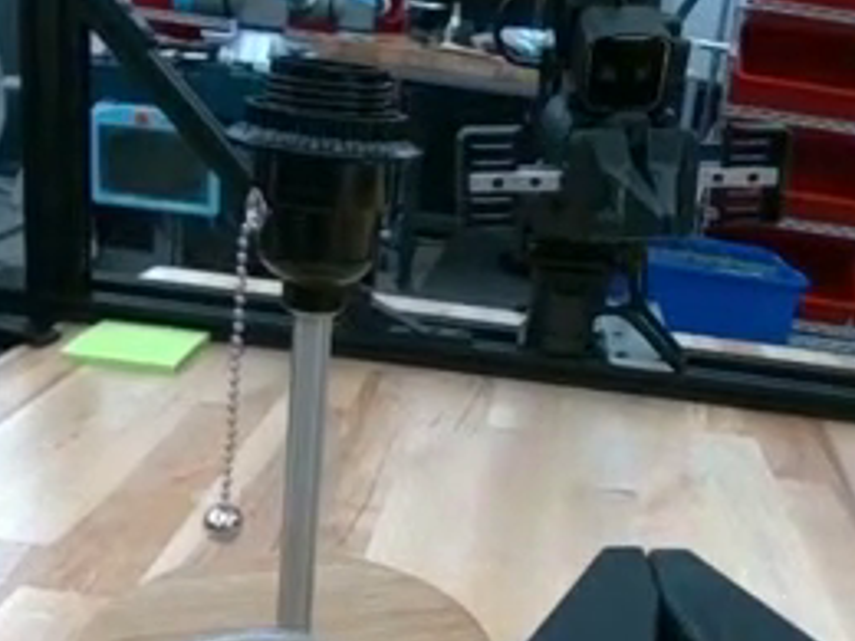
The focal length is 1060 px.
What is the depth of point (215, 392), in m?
0.645
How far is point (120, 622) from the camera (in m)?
0.368
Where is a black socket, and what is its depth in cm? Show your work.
Pixel: (320, 133)
Edges: (303, 57), (357, 280)
Apparent size = sqrt((357 - 303)^2 + (280 - 57)^2) = 229 px
Physical size: about 6.1 cm
Depth = focal length * physical size / apparent size = 1060 * 6.1 / 229 = 28.2 cm
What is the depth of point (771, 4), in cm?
309.2
